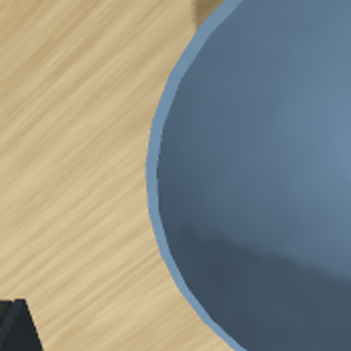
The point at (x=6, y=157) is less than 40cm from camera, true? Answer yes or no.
yes
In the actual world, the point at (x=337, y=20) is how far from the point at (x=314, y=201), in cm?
Roughly 6.7cm in a straight line.
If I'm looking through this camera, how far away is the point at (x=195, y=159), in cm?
Around 20.7cm.
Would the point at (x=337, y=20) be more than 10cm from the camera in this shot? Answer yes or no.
yes
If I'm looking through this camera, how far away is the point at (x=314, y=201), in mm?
Its depth is about 236mm.
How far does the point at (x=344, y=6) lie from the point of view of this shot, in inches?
7.6in, roughly.
